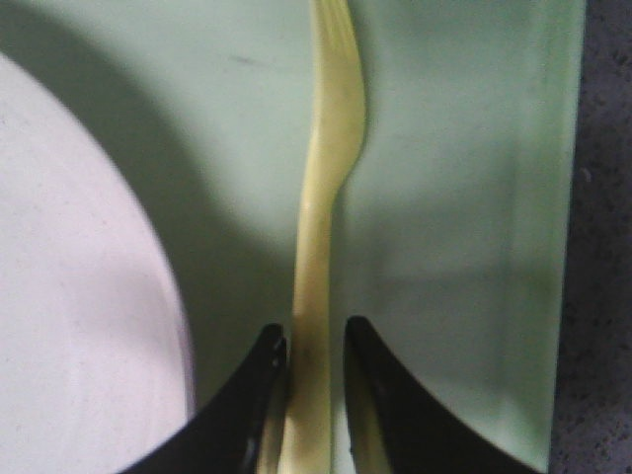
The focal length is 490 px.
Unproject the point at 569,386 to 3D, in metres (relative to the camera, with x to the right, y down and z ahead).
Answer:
(0.071, 0.045, 0.137)

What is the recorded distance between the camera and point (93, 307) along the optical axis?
0.449 feet

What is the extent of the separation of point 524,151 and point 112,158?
0.112 meters

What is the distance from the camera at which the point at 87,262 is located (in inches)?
5.32

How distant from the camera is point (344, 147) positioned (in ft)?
0.417

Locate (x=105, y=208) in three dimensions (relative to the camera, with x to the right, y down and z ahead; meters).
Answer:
(-0.054, -0.004, 0.127)

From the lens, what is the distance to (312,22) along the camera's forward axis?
131mm

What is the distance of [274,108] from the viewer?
0.133 metres

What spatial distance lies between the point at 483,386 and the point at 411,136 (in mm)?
72

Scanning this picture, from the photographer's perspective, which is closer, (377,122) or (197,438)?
(197,438)

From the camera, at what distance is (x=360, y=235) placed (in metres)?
0.135

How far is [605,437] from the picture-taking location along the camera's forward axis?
0.451 feet

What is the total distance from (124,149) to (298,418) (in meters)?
0.086

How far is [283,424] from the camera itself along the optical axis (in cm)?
9.4

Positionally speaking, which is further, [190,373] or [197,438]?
[190,373]

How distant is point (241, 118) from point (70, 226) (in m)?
0.055

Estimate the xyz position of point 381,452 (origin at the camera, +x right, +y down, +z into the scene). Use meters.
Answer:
(0.009, 0.031, 0.068)

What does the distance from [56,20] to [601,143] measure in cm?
15.1

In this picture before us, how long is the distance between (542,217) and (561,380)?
47mm

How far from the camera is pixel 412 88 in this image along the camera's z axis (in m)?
0.131

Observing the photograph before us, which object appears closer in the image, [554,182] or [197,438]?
[197,438]
